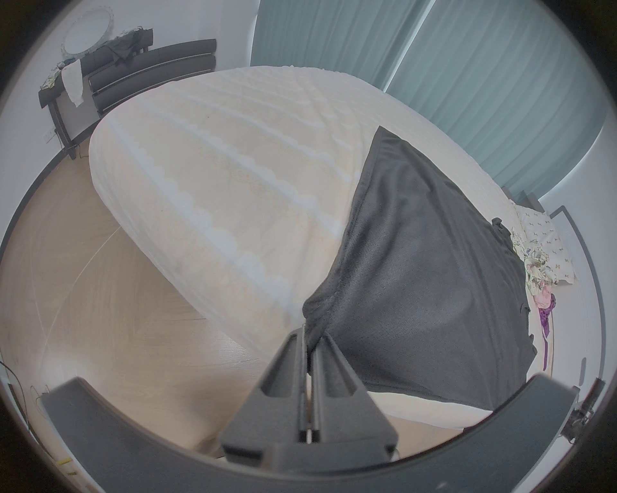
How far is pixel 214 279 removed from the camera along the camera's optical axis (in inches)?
4.67

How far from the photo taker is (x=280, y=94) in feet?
0.957

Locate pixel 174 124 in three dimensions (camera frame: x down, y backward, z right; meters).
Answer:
(-0.178, -0.167, -0.193)

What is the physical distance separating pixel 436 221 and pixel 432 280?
93mm

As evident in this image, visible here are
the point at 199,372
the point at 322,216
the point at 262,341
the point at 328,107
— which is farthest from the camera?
the point at 199,372

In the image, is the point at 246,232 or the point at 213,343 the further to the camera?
the point at 213,343

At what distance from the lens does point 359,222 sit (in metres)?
0.157

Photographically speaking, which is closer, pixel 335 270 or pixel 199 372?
pixel 335 270

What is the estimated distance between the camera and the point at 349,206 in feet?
0.543

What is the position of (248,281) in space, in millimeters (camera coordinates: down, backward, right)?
(26, -118, -43)

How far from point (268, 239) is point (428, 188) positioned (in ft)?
0.837

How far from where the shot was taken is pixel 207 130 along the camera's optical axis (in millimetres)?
173

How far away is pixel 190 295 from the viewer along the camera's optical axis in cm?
15.3

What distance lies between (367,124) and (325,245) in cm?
34.9

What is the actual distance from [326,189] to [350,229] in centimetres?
5.3

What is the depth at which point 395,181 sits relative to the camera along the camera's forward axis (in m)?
0.203

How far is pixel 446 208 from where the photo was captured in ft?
0.693

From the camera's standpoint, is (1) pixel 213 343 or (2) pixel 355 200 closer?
(2) pixel 355 200

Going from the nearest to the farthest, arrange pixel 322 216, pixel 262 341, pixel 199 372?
pixel 262 341 < pixel 322 216 < pixel 199 372

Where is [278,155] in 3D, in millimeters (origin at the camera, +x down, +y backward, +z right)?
(-106, -179, -34)

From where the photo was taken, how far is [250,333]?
0.123 meters

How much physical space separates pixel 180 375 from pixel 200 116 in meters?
0.649

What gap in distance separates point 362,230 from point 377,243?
0.73 inches
